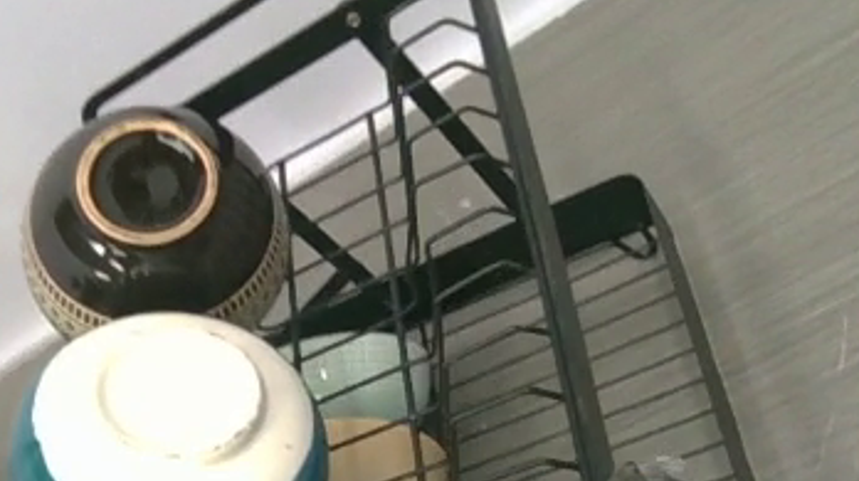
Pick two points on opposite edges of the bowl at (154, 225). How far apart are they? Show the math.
Physical size ~ 10.3 cm
Opposite edges: (23, 227), (285, 213)
Size in the image = sqrt((285 - 23)**2 + (227 - 213)**2) = 262 px
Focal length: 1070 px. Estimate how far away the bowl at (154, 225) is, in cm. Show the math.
Distance from the camera = focal length * physical size / size in the image = 1070 * 10.3 / 262 = 42.1 cm
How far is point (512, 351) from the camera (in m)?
0.61
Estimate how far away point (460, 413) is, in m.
0.61
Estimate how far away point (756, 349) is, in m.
0.53
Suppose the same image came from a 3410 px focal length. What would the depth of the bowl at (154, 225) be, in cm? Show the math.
Distance from the camera = focal length * physical size / size in the image = 3410 * 10.3 / 262 = 134.1 cm
